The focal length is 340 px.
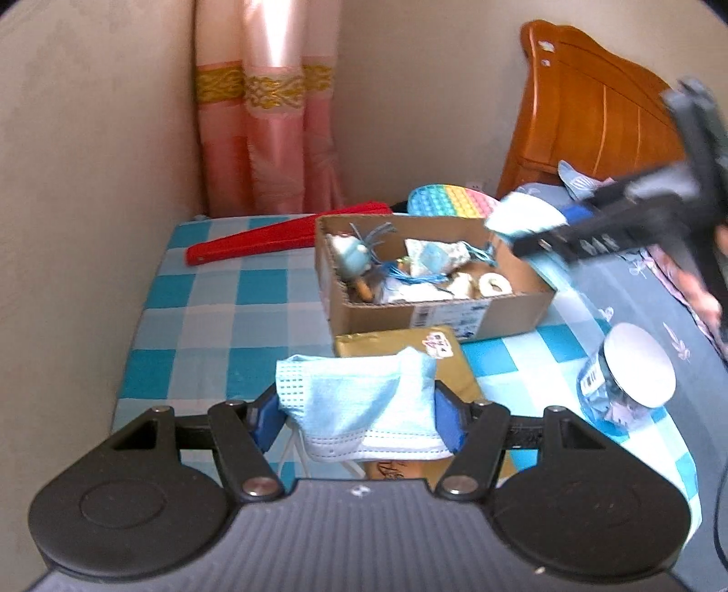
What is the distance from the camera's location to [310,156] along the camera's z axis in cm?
57.8

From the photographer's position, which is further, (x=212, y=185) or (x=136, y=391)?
(x=212, y=185)

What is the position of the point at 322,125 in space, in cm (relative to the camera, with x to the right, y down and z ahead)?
(-6.8, -32.8, 55.3)

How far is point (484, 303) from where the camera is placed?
291 mm

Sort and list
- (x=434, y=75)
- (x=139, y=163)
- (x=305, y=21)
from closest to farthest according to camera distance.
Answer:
(x=139, y=163) < (x=305, y=21) < (x=434, y=75)

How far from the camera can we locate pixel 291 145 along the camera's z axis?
470 mm

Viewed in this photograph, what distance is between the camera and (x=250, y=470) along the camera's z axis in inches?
2.55

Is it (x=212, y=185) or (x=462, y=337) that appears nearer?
(x=462, y=337)

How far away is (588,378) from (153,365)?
1.409 ft

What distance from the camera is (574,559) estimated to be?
1.33 inches

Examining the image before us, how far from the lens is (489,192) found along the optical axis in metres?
1.276

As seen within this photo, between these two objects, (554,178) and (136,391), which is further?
(554,178)

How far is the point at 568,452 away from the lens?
6.3 centimetres

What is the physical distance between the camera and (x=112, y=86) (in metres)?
0.200

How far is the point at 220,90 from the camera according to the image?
0.433 meters

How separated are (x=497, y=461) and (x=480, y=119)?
1.272 m

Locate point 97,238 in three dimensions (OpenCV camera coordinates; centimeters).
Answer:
(-22.8, -5.8, 22.5)

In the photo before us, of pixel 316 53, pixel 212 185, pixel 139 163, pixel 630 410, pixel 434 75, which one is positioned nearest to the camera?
pixel 630 410

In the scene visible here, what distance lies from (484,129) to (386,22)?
0.529 metres

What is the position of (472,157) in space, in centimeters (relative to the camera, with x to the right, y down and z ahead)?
(42.7, -56.4, 115.2)

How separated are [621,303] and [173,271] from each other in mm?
903

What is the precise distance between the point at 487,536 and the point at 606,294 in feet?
2.897

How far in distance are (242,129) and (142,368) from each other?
41.7 centimetres
